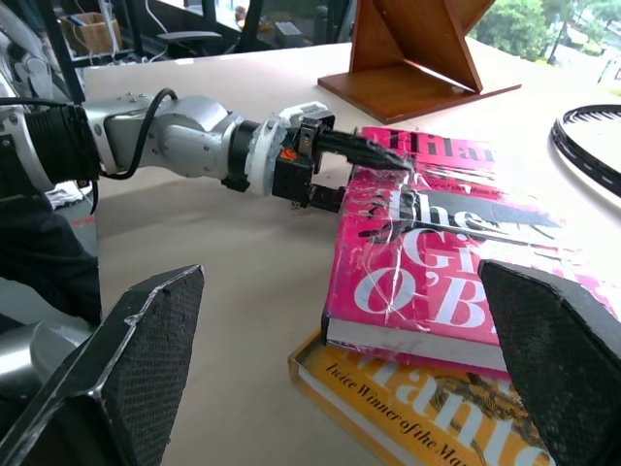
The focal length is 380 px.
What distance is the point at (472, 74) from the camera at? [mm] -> approx. 521 mm
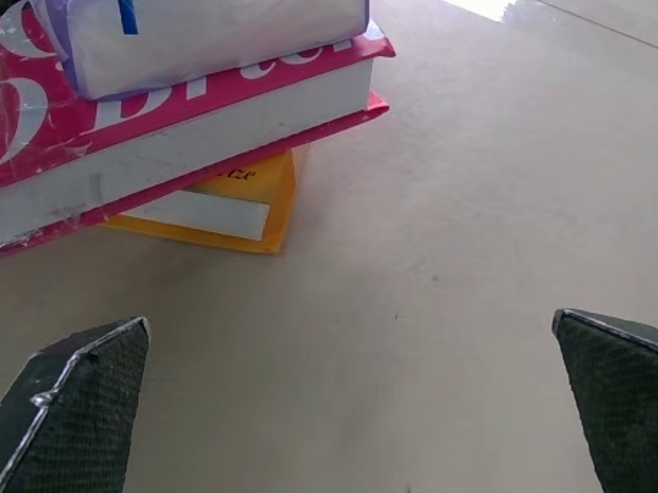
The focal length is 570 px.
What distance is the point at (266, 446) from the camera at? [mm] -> approx. 161 mm
